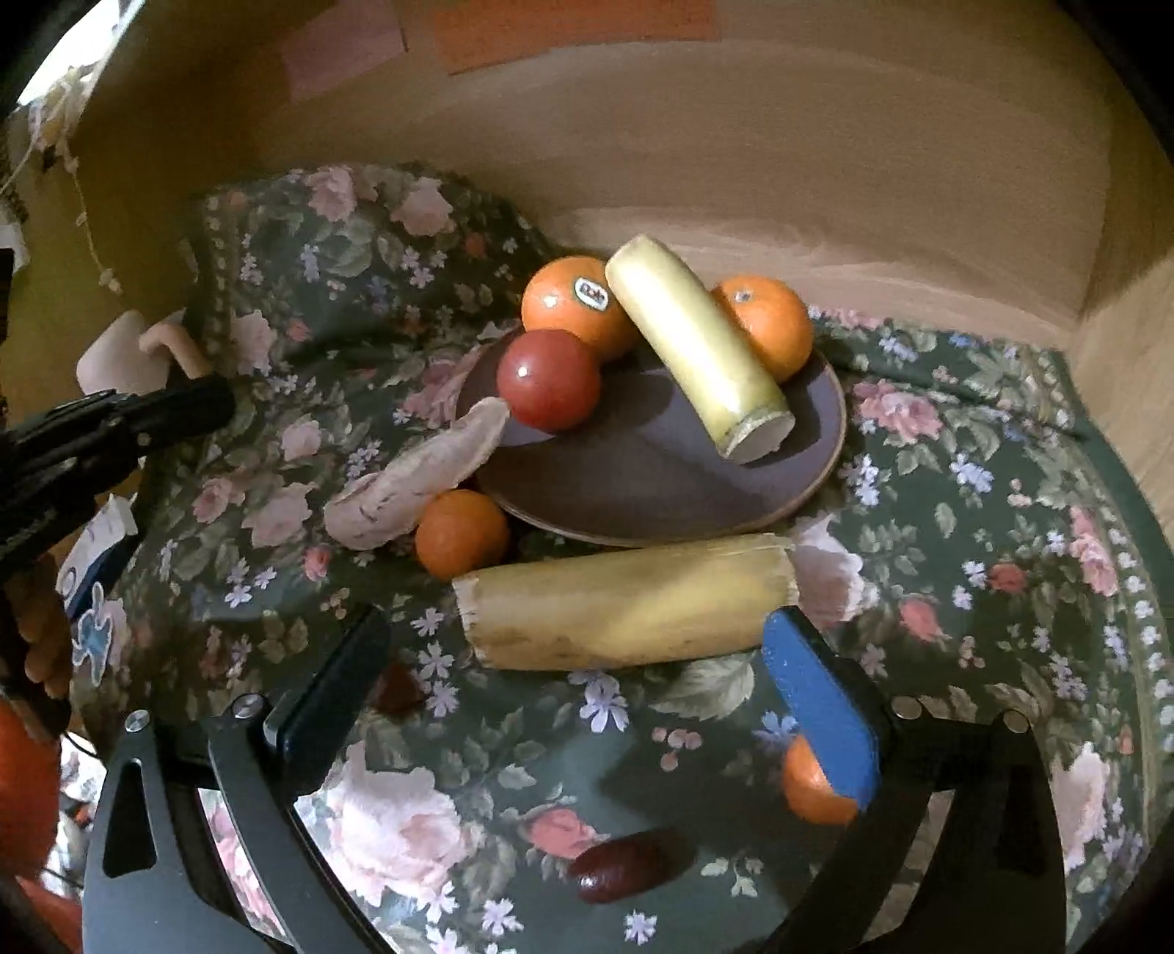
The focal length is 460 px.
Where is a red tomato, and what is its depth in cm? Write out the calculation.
Position in the image: (547, 379)
Edge pixels: (499, 362), (600, 398)
Span in the image = √((600 - 499)² + (398 - 362)²) = 107 px
Physical span ≈ 4.8 cm
Distance = focal length × physical span / span in the image = 460 × 4.8 / 107 = 20.6 cm
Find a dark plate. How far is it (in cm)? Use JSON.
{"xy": [646, 485], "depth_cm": 19.2}
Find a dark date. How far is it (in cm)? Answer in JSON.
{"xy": [624, 867], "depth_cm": 9.1}
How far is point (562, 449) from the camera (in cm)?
21.3
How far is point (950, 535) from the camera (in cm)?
15.2
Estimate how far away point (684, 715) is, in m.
0.129
